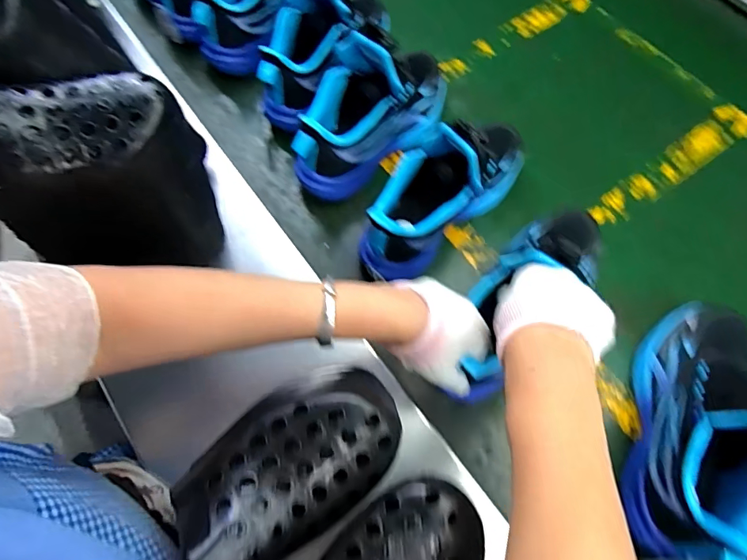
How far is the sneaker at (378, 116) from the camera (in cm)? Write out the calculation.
Edge pixels: (416, 52), (333, 202)
Actual size parallel to the image plane ≈ 20.3 cm
Apparent size = √((416 − 333)² + (202 − 52)²) = 171 px
Focal length ≈ 460 px
Depth = focal length × actual size ÷ apparent size = 460 × 20.3 ÷ 171 = 54.6 cm
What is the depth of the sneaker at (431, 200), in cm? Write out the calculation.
Edge pixels: (362, 276), (517, 133)
Actual size parallel to the image plane ≈ 23.1 cm
Apparent size = √((517 − 362)² + (276 − 133)²) = 211 px
Depth = focal length × actual size ÷ apparent size = 460 × 23.1 ÷ 211 = 50.4 cm
